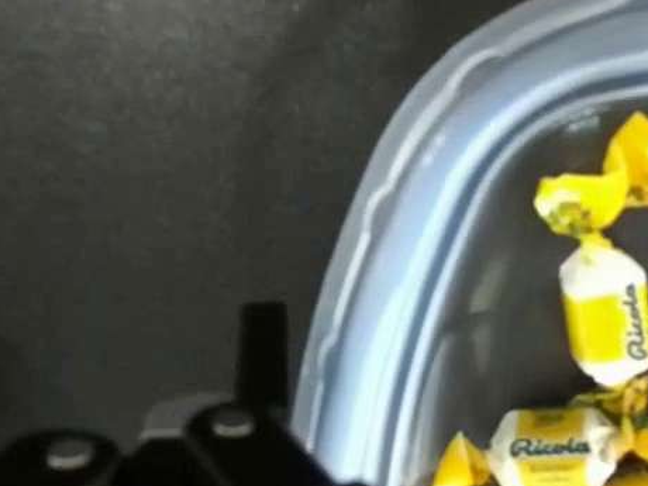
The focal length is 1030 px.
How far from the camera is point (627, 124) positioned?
0.175 m

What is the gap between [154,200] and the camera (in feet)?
0.674

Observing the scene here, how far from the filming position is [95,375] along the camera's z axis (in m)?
0.216

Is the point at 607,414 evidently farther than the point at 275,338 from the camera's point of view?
Yes

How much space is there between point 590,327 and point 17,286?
4.55 inches

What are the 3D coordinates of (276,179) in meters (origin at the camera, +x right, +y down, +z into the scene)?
(-0.009, -0.012, 0.201)

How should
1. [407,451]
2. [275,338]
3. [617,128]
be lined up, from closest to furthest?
1. [275,338]
2. [617,128]
3. [407,451]

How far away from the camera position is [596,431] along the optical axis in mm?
183

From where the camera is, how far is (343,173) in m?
0.199

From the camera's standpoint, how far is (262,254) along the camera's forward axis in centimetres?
20.5

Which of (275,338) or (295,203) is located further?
(295,203)

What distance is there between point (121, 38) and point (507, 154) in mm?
76

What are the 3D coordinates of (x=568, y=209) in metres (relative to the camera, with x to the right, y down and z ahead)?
(0.041, -0.006, 0.175)

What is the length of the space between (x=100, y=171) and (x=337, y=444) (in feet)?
0.234

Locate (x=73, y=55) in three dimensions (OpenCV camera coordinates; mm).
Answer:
(-49, -36, 200)

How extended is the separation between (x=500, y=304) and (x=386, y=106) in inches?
1.69

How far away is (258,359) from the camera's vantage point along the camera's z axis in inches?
5.68

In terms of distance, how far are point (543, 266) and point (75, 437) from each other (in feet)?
0.339

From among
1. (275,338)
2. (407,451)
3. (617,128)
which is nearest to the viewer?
(275,338)

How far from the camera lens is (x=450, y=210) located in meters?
0.188

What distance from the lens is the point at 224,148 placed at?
20.1cm

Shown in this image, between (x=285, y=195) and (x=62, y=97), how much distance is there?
0.048m
